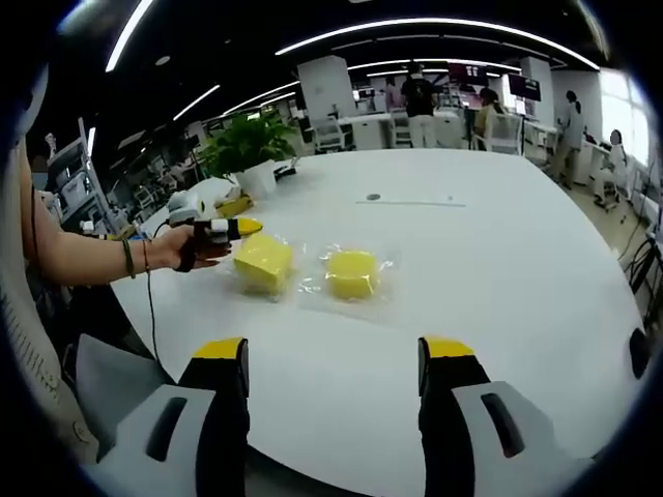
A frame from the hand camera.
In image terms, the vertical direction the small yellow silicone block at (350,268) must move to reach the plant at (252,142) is up.
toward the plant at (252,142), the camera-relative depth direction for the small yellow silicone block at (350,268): farther
